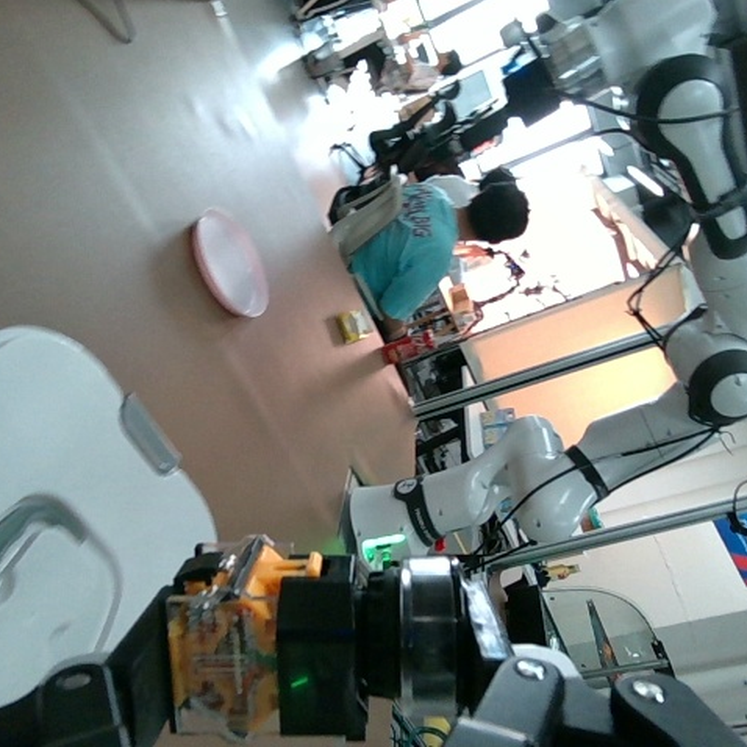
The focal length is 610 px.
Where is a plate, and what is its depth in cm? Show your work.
Position in the image: (227, 258)
Endpoints: (206, 211), (253, 316)
Size in pixels = sqrt((253 - 206)**2 + (316 - 211)**2) = 115 px
Physical size ~ 18.0 cm
Depth = focal length * physical size / size in pixels = 610 * 18.0 / 115 = 95.5 cm
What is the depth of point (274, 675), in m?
0.12
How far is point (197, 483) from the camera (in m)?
0.74
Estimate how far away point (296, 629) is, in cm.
12.3
